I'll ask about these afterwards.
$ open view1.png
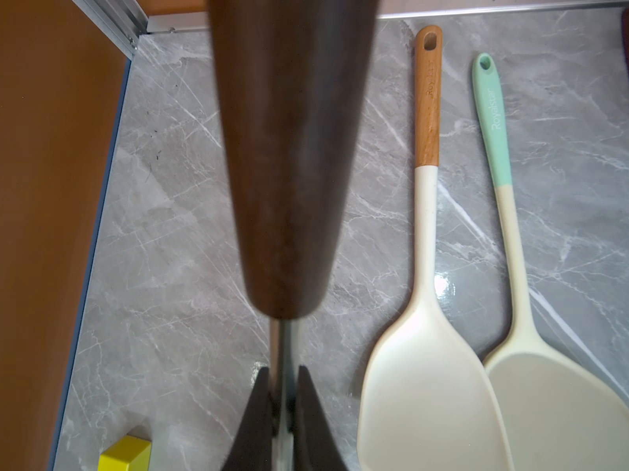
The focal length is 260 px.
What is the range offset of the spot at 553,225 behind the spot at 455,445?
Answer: Around 1.6 inches deeper.
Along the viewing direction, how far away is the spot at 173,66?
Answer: That's 11.1 inches.
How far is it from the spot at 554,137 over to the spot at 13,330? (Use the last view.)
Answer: approx 20.7 inches
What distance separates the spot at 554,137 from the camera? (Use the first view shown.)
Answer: The depth is 9.6 inches.
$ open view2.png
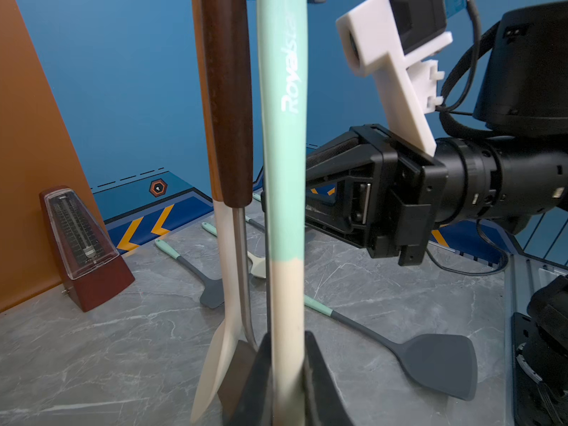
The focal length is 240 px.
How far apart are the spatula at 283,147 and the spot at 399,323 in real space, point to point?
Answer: Around 17.6 inches.
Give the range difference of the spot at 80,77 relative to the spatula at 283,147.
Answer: About 15.4 inches further away.
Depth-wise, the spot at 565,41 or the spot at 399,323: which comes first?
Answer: The spot at 565,41 is nearer the lens.
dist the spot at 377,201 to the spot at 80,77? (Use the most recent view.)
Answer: Somewhere around 23.0 inches.
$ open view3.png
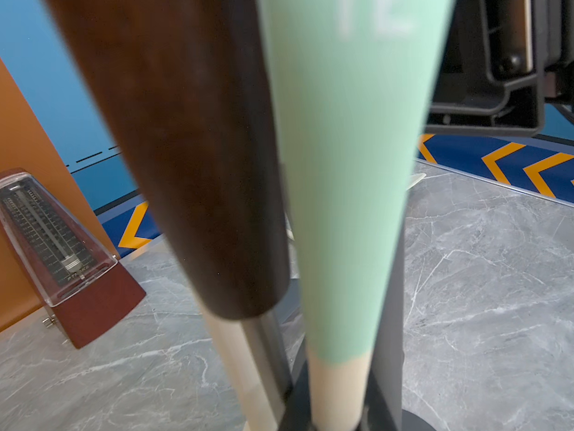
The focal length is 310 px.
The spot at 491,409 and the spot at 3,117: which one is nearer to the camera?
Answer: It looks like the spot at 491,409 is nearer.
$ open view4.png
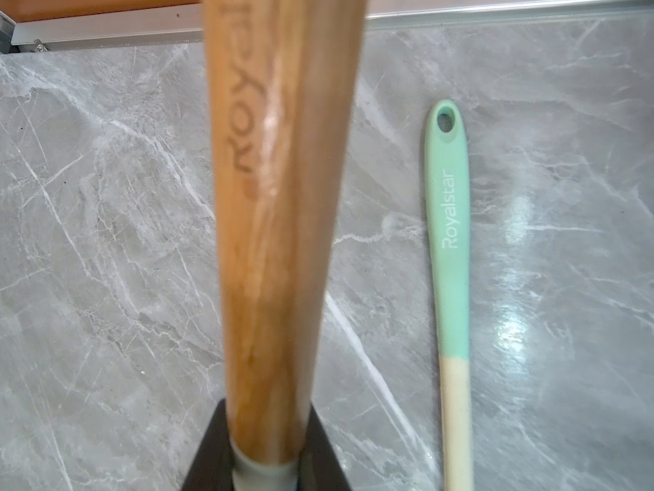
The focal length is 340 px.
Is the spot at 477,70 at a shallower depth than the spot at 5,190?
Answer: yes
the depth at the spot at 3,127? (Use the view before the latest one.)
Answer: The depth is 17.5 inches.
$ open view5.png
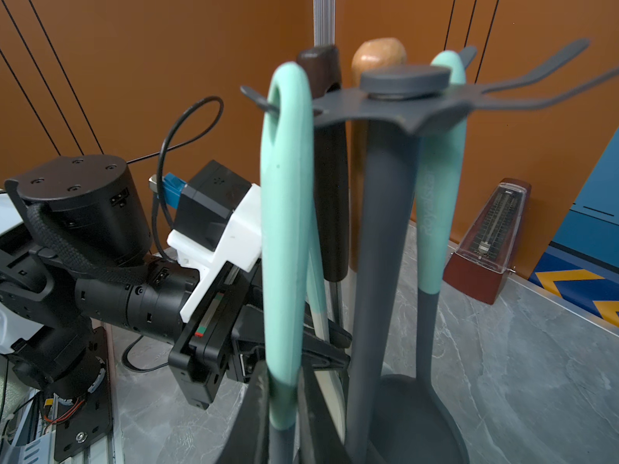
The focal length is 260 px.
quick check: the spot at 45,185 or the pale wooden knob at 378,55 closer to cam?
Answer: The pale wooden knob at 378,55 is nearer the lens.
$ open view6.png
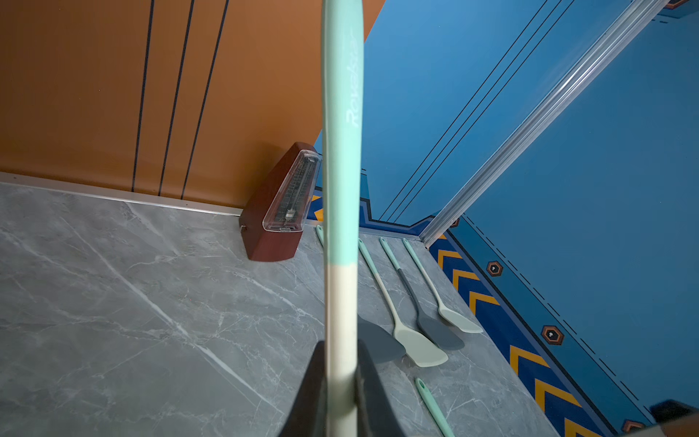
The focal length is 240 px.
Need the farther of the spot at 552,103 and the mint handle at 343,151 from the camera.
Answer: The spot at 552,103 is the farther one.
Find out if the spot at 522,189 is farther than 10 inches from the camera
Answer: yes
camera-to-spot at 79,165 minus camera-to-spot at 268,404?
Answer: By about 2.9 inches.
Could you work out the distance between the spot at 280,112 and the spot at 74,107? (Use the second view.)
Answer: Somewhere around 23.0 inches.
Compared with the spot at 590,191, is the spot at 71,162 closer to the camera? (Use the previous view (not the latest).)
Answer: yes
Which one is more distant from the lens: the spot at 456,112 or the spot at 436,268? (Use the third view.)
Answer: The spot at 436,268 is more distant.
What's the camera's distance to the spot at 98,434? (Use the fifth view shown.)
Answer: Looks like 13.5 inches.
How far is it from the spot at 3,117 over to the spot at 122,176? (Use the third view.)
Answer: Close to 6.0 inches.
